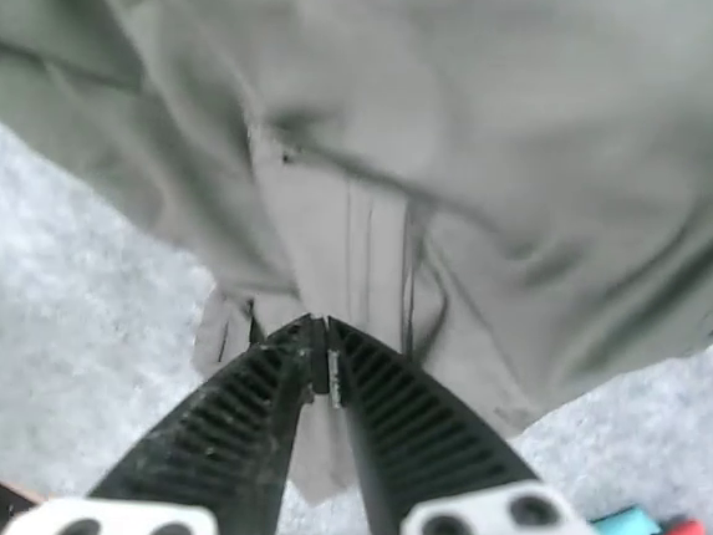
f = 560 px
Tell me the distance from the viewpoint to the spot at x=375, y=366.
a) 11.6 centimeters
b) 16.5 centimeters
a
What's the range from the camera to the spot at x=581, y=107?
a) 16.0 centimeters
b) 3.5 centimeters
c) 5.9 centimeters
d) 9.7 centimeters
a
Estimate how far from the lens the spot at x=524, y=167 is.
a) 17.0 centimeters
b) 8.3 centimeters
a
